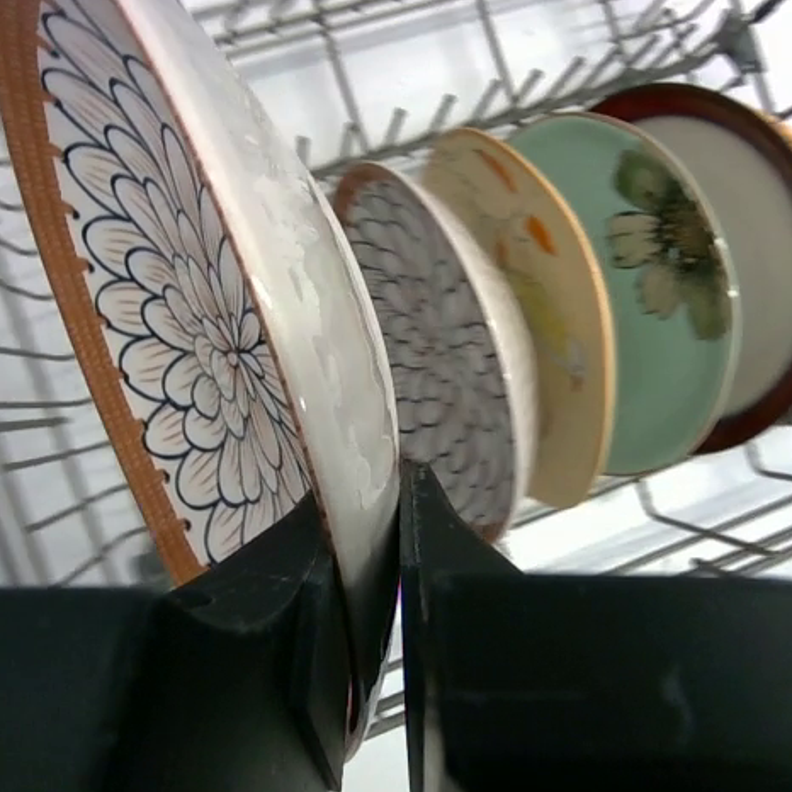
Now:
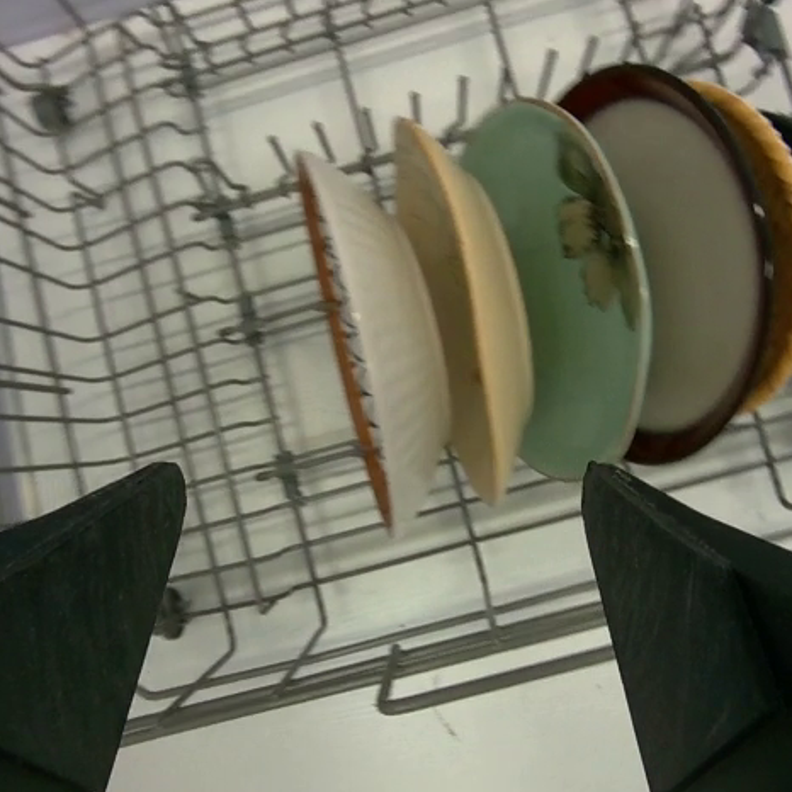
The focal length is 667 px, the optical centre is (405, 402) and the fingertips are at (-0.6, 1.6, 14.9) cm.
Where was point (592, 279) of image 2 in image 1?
[650, 289]
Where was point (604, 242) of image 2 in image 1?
[670, 256]
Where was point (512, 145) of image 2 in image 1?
[561, 156]
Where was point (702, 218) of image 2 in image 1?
[752, 229]
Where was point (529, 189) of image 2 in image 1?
[578, 200]
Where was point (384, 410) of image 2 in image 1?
[519, 415]
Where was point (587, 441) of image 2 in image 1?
[646, 441]
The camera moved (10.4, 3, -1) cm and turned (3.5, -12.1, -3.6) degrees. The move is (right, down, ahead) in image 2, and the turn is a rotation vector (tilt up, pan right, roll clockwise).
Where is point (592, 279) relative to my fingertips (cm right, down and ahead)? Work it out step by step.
Match in image 1: (650, 289)
Lens distortion: small
Corrected for the turn = (650, 289) rotated by (-3.5, 12.1, 3.6) degrees = (829, 342)
Parallax in x = 829 - 592 = 237 px
Pixels from centre = 829 - 405 = 424 px
Depth = (focal length * move right - pixels from centre * move ahead) / parallax = (667 * 10.4 - 424 * (-1)) / 237 = (6936.8 - (-424)) / 237 = 7360.8 / 237 = 31.1 cm
Right of the camera = (x - centre x) * depth / focal length = (592 - 405) * 31.1 / 667 = 8.7 cm
Down from the camera = (y - centre y) * depth / focal length = (279 - 402) * 31.1 / 667 = -5.7 cm
Offset = (right, down, depth) - fingertips = (8.7, -5.7, 31.1) - (-0.6, 1.6, 14.9) = (9.3, -7.3, 16.2) cm
Would the fingertips close on that exact spot? no
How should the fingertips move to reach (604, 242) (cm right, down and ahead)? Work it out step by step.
Match in image 1: (670, 256)
Lens distortion: small
Corrected for the turn = (670, 256) rotated by (-3.5, 12.1, 3.6) degrees = (855, 307)
Parallax in x = 855 - 604 = 251 px
Pixels from centre = 855 - 405 = 450 px
Depth = (focal length * move right - pixels from centre * move ahead) / parallax = (667 * 10.4 - 450 * (-1)) / 251 = (6936.8 - (-450)) / 251 = 7386.8 / 251 = 29.4 cm
Right of the camera = (x - centre x) * depth / focal length = (604 - 405) * 29.4 / 667 = 8.8 cm
Down from the camera = (y - centre y) * depth / focal length = (242 - 402) * 29.4 / 667 = -7.1 cm
Offset = (right, down, depth) - fingertips = (8.8, -7.1, 29.4) - (-0.6, 1.6, 14.9) = (9.4, -8.7, 14.5) cm
Would the fingertips close on that exact spot? no
